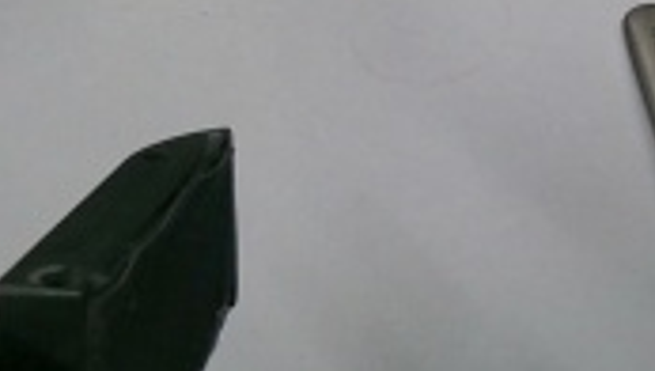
How far away from the viewer does the surface at <274, 353> sit? Answer: 6.2 in
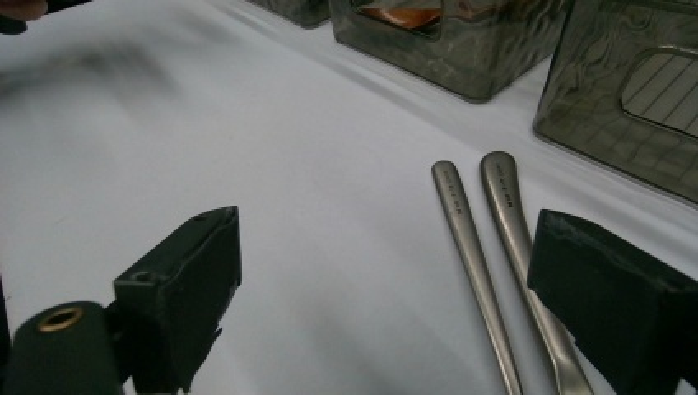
How far away from the viewer does the surface at <442, 320> sit? Answer: 5.5 in
